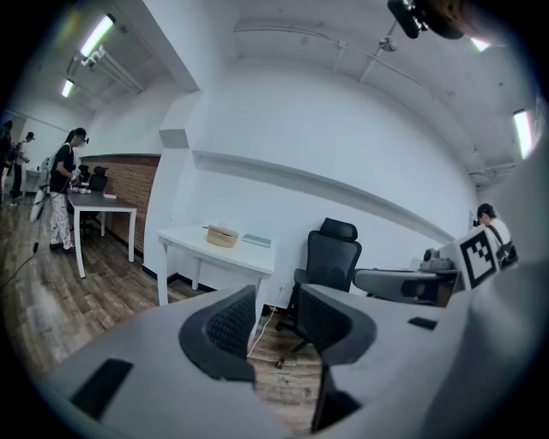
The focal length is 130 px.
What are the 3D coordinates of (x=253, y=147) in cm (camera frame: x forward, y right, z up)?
(106.2, -20.0, 63.3)

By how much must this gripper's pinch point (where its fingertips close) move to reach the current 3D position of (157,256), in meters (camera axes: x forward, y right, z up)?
(0.622, -0.874, -0.226)

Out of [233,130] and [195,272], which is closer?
[233,130]

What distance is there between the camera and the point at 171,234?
0.695m

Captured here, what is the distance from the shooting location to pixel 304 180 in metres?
1.212

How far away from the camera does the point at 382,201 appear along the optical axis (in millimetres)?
1118

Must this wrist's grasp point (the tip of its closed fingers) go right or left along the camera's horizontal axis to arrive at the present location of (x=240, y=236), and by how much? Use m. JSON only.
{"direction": "left", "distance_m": 0.349}

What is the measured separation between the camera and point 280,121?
3.455 feet

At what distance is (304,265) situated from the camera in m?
1.228

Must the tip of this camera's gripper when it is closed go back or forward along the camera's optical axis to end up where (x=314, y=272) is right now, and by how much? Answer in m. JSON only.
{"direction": "forward", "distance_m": 0.912}

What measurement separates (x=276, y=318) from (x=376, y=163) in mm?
1863

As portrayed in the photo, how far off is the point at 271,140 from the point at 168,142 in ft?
3.594

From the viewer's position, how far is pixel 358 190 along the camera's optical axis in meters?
1.103

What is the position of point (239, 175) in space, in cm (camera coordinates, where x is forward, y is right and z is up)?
(122.2, -35.9, 43.1)

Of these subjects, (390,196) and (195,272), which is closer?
(390,196)

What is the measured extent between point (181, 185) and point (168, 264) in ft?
2.851

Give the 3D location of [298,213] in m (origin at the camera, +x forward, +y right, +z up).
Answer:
(1.220, 0.211, 0.054)

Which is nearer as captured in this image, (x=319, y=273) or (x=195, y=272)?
(x=319, y=273)

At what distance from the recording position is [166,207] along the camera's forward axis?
3.480 ft

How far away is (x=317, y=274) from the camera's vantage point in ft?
3.334

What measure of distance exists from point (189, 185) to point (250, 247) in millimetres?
950

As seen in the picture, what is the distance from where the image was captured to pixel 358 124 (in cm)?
103.5

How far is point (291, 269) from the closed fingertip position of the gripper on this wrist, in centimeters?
121.8

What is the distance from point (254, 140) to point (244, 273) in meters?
1.085

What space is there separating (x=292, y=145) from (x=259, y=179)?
1.459ft
